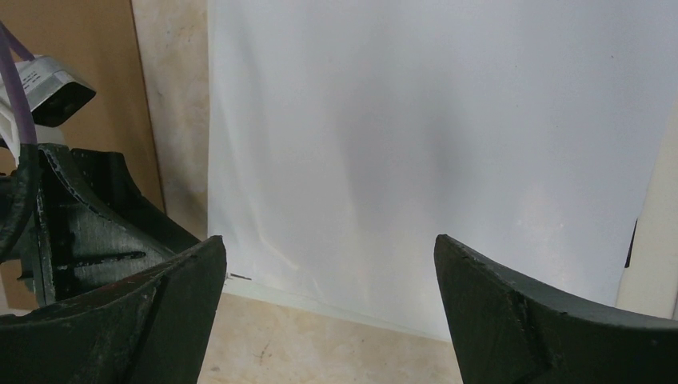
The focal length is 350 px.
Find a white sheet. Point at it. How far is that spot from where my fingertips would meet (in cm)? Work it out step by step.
Where the fingertips would meet: pixel (330, 242), depth ≈ 14.9 cm
White sheet: pixel (422, 119), depth ≈ 25.2 cm
Forward = object depth - fingertip depth = 25.2 - 14.9 = 10.3 cm
Right of the fingertips ≈ 6.5 cm
Down from the fingertips ≈ -7.5 cm
Distance = sqrt(forward^2 + right^2 + down^2) = sqrt(10.3^2 + 6.5^2 + (-7.5)^2) = 14.3 cm
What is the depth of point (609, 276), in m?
0.227
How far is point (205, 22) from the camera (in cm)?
29.9
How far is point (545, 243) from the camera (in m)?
0.237
